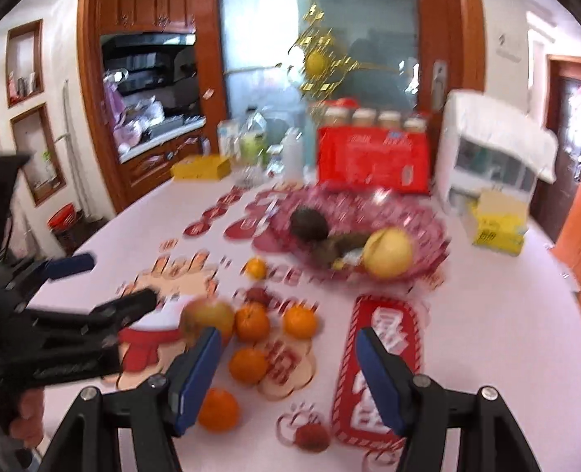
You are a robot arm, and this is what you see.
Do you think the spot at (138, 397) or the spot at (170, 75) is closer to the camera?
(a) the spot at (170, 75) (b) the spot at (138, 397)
(b)
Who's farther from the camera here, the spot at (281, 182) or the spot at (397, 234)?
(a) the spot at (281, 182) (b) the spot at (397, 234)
(a)
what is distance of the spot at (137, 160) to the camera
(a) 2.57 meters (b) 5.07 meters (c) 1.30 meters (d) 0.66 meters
(c)
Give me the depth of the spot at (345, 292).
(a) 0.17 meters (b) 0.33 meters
(b)
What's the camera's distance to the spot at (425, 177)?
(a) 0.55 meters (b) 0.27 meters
(a)
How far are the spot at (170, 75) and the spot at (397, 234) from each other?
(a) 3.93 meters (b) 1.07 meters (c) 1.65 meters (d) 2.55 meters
(d)
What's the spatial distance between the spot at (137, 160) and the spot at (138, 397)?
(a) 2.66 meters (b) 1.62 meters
(b)
